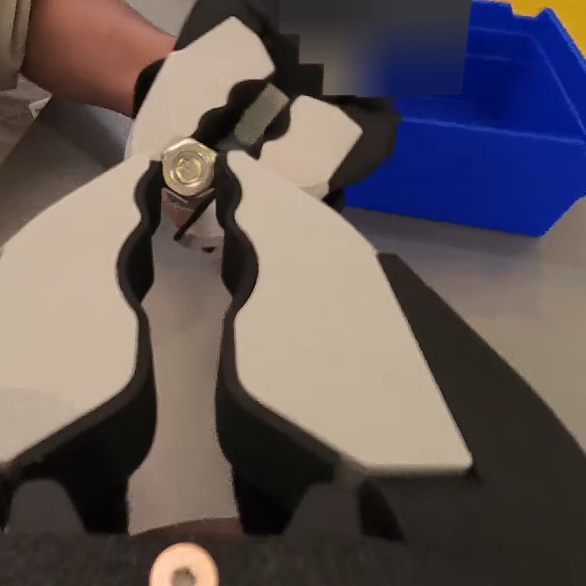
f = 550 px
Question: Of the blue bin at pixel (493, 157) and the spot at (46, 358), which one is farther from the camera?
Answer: The blue bin at pixel (493, 157)

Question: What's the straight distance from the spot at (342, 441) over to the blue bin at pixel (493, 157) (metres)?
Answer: Approximately 0.374 m

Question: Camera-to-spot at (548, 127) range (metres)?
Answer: Approximately 0.495 m

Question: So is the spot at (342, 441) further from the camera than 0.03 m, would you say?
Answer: Yep

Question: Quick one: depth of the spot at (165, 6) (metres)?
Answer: Approximately 0.625 m

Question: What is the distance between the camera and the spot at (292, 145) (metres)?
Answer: Approximately 0.180 m

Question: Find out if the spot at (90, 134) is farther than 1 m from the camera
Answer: Nope

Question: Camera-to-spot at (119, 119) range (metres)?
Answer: Approximately 0.483 m

